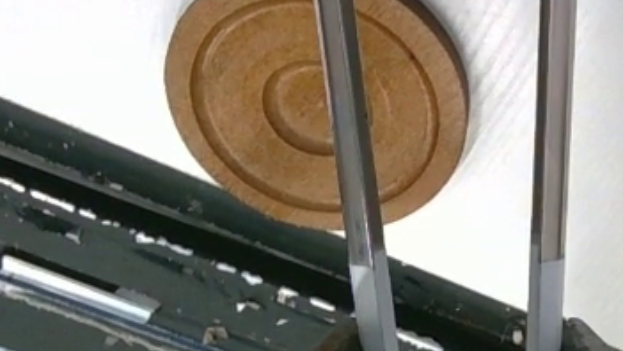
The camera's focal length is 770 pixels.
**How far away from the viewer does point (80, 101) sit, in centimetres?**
32.2

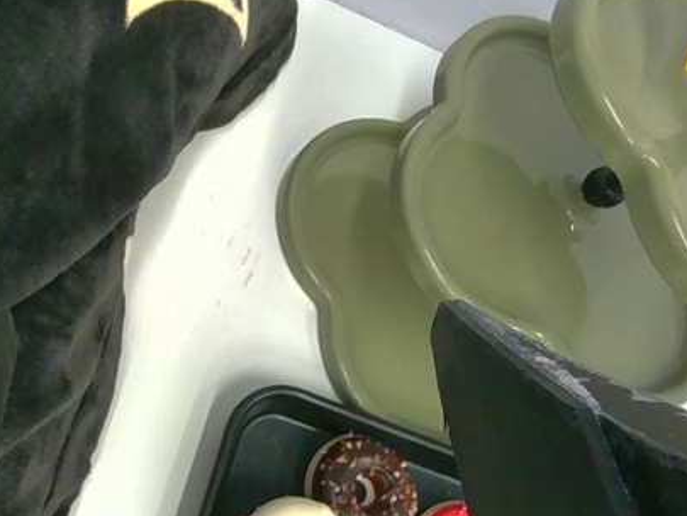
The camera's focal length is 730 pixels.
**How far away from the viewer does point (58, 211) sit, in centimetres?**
29.1

